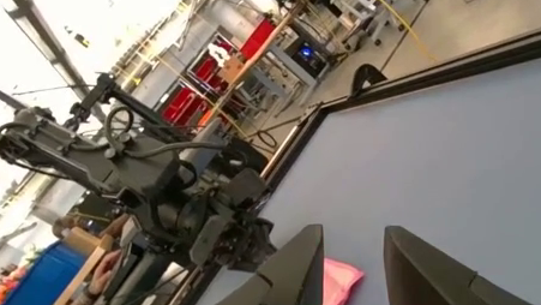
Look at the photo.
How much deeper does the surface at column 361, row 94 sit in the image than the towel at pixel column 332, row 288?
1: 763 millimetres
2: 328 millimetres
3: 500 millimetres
2
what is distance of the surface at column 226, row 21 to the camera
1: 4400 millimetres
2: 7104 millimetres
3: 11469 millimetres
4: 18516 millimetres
1
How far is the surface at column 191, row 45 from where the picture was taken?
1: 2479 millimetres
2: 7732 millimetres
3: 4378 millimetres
3
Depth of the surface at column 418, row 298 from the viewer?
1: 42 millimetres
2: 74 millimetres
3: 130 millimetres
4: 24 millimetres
2
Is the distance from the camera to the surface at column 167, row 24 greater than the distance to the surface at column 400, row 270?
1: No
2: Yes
2
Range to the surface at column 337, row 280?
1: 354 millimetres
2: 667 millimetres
1
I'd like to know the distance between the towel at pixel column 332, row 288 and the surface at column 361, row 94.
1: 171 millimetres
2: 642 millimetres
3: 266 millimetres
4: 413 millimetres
4
